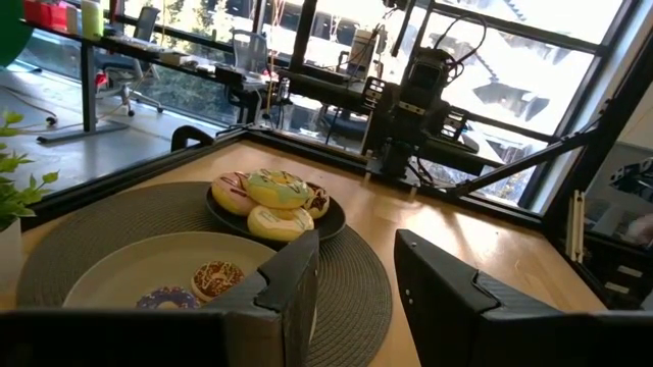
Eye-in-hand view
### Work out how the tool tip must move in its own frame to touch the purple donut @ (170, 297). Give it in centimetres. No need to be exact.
left 14, down 12 and forward 13

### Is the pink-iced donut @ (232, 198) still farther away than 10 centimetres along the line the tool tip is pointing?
yes

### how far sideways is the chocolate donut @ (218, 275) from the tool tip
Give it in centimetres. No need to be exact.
left 12

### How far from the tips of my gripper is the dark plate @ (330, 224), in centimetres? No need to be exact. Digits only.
36

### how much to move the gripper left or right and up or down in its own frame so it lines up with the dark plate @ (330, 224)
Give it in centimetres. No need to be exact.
left 1 and down 16

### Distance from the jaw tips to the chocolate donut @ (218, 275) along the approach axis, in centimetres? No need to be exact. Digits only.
17

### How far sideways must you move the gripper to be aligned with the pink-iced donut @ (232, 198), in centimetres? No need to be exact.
left 14

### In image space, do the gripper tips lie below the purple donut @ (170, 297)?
no

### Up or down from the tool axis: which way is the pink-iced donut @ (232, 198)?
down

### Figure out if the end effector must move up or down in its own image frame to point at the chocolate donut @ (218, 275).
down

